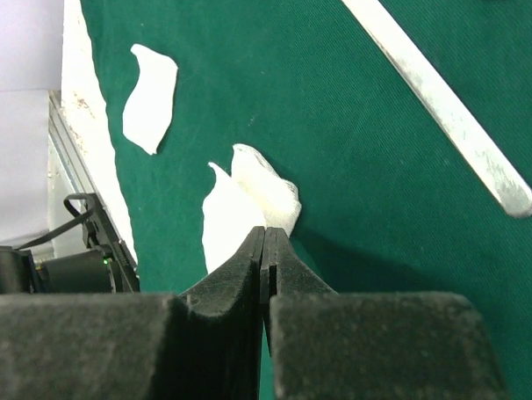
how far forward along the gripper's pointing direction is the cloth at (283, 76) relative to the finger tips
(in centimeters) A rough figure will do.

Approx. 5 cm.

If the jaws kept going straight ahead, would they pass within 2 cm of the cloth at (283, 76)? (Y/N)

N.

